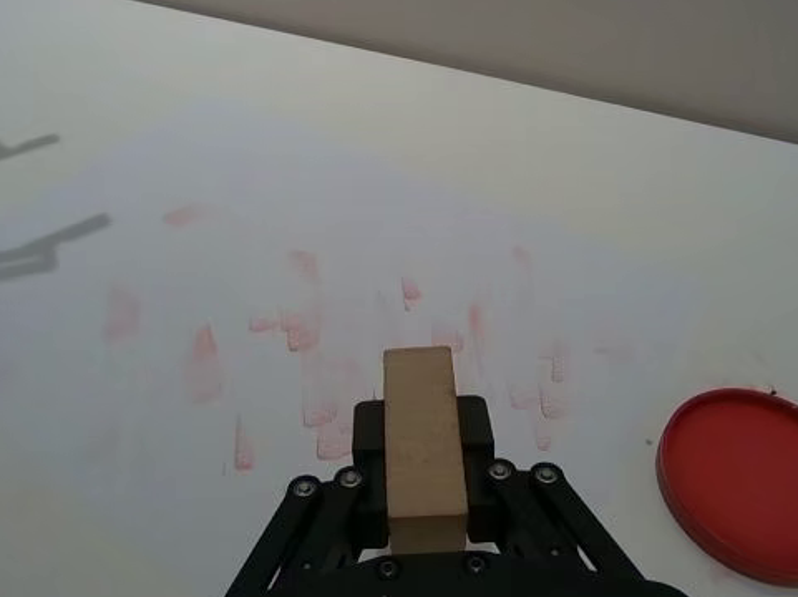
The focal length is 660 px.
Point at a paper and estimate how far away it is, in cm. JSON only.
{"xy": [357, 208], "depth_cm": 32.3}
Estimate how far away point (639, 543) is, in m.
0.214
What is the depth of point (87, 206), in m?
0.331
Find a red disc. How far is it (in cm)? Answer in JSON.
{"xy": [768, 483], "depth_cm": 22.1}
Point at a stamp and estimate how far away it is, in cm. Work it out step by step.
Location: (420, 408)
Edges: (386, 451), (460, 447)
Size in the image = sqrt((460 - 386)**2 + (451 - 447)**2) = 74 px
True size ~ 1.7 cm
Depth = focal length * true size / size in the image = 660 * 1.7 / 74 = 15.2 cm
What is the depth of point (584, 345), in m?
0.264
